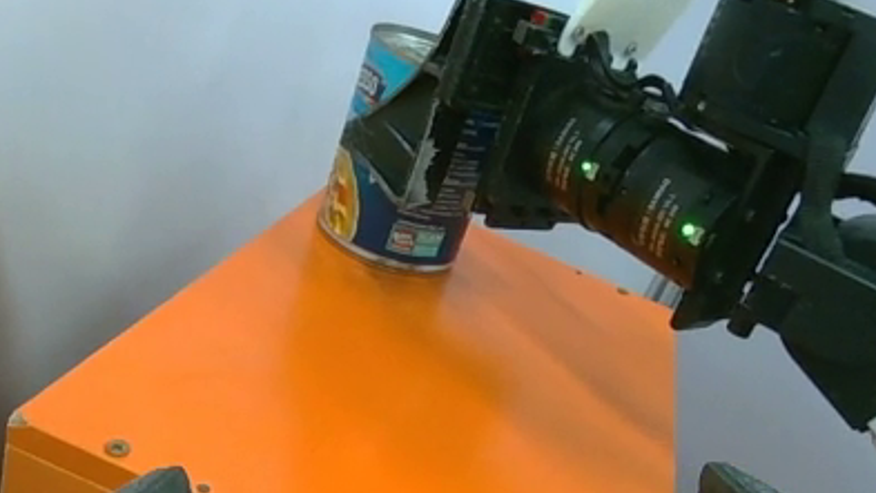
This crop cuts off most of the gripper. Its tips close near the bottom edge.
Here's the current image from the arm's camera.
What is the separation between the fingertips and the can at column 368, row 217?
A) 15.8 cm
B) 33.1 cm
B)
